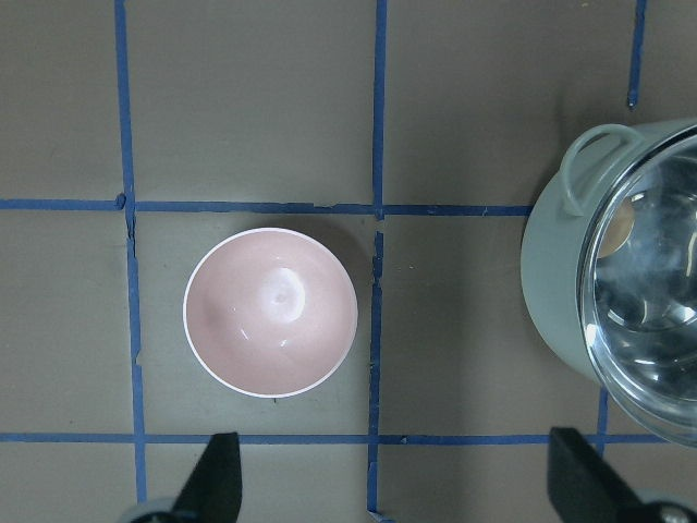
Laterally, the bowl at pixel column 272, row 305 lies away from the gripper tips by 9cm to the left.
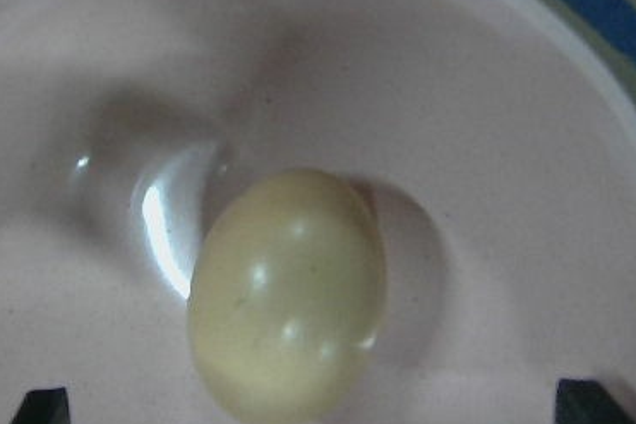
Laterally, the bowl at pixel column 28, row 170 lies away from the gripper tips by 6cm to the left.
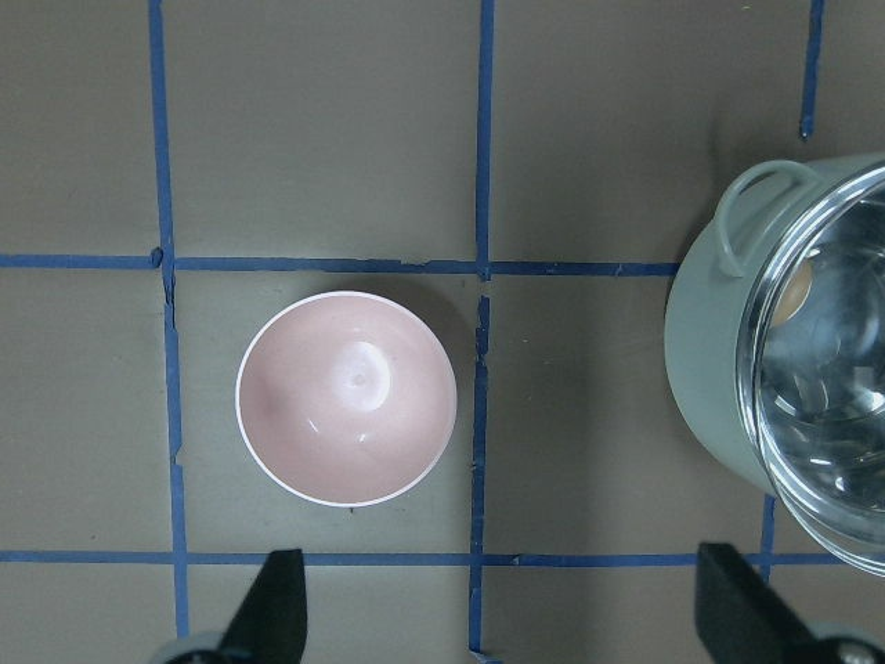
Laterally, the bowl at pixel column 349, row 397 lies away from the gripper tips by 9cm to the left.
